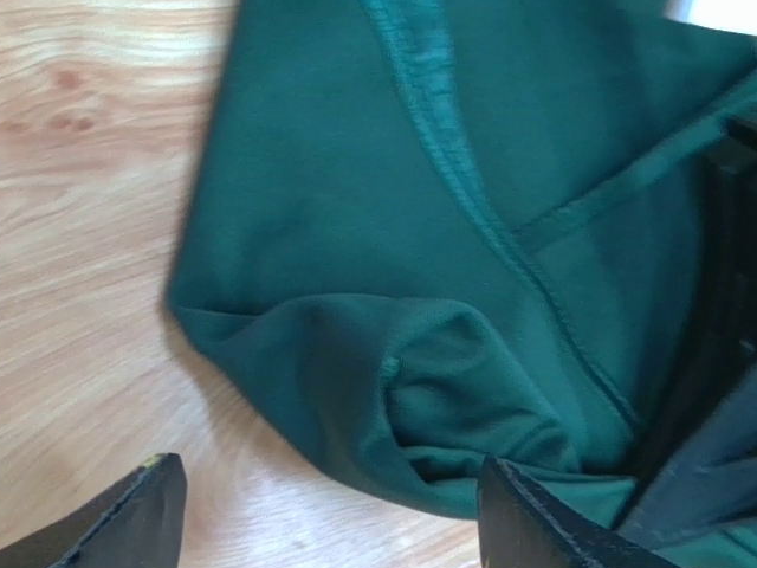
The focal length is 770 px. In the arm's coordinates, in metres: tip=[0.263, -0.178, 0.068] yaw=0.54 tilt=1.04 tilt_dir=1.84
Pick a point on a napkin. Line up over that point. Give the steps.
Napkin: pixel (401, 181)
Spot straight below the gripper: (237, 475)
Error right in the picture ≈ 0.047 m
Error up in the picture ≈ 0.086 m
Picture right, in the arm's axes = (cos(yaw), sin(yaw)) = (cos(0.54), sin(0.54)) = (0.858, 0.514)
Picture up, in the arm's axes = (-sin(yaw), cos(yaw)) = (-0.514, 0.858)
Move = error right × picture right + error up × picture up = 0.047 × (0.858, 0.514) + 0.086 × (-0.514, 0.858) = (-0.004, 0.098) m
New position = tip + move = (0.263, -0.178) + (-0.004, 0.098) = (0.259, -0.080) m
Length of the move = √((-0.004)² + 0.098²) = 0.098 m
Lined up to begin with (within 0.02 m)? 0.098 ≥ 0.02, so no
